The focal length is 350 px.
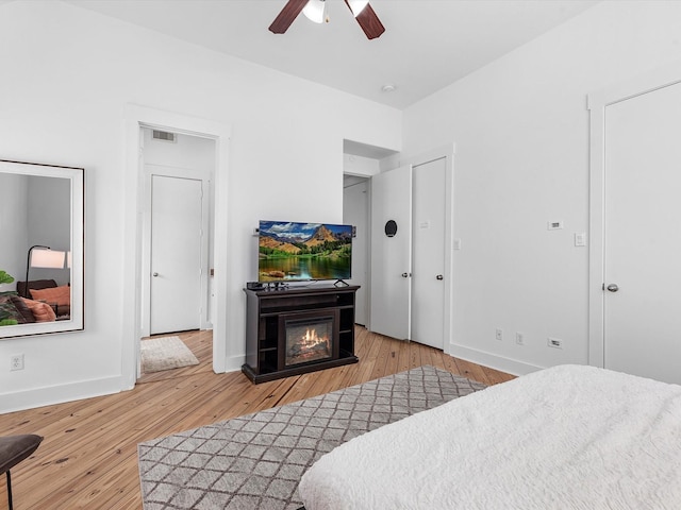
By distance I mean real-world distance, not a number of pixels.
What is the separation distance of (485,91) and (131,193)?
3556mm

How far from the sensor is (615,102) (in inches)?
107

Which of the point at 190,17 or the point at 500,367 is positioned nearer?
the point at 190,17

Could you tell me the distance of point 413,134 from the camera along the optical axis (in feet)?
15.0

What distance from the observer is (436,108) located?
424 centimetres

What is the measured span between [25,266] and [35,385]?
0.89m

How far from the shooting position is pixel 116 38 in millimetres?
2918

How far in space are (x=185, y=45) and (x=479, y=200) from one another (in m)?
3.23

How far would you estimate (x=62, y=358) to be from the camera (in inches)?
107

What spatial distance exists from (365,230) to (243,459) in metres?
3.97

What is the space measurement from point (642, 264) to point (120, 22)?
14.8 ft

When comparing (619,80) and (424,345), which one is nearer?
(619,80)

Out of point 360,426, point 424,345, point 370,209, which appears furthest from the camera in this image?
point 370,209

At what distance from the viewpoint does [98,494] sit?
1.67 metres

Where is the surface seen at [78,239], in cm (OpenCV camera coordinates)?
(-204, -12, 273)

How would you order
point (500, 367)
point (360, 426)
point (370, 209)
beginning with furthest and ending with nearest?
point (370, 209), point (500, 367), point (360, 426)

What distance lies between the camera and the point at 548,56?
3.14 metres

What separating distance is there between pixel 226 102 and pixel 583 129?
3.20 metres

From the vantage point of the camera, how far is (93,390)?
2.80m

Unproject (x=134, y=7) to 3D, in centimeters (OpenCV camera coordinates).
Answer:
(-163, -196, 279)

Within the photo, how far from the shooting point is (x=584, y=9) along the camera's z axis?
2.86m

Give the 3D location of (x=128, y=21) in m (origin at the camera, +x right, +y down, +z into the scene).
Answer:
(-1.78, -1.96, 2.96)

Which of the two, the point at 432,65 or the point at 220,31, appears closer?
the point at 220,31
